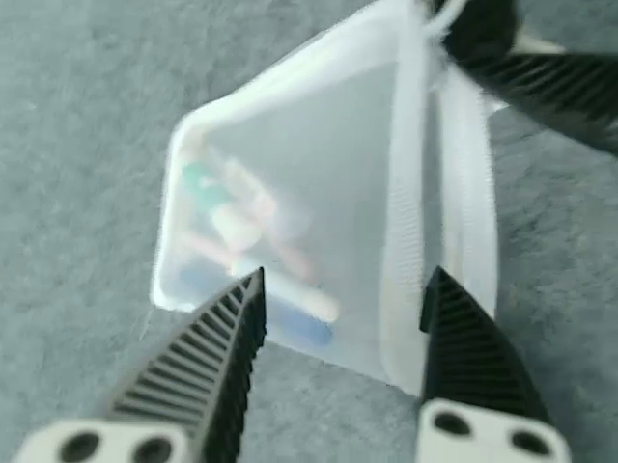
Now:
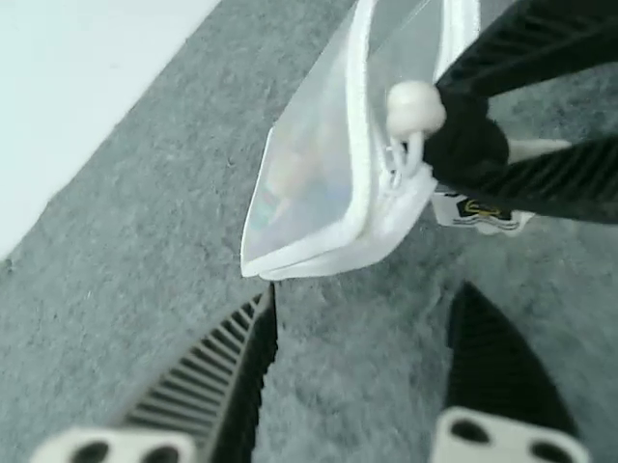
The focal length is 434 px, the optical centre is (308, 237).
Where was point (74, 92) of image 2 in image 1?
out of view
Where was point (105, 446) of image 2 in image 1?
on the gripper
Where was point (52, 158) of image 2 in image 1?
out of view
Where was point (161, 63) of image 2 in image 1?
out of view
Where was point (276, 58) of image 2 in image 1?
out of view
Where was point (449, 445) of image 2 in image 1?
on the gripper
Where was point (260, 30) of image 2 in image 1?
out of view
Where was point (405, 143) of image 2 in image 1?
moved
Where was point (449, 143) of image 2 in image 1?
moved
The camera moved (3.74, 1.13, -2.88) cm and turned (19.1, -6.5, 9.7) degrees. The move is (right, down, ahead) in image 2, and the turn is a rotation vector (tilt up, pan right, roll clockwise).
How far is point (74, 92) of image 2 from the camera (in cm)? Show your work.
Same point in image 1: out of view, so can't triangulate
Estimated depth ≈ 47.8 cm
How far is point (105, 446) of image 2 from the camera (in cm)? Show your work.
Same point in image 1: it moves with the camera, so can't triangulate
Estimated depth ≈ 7.1 cm
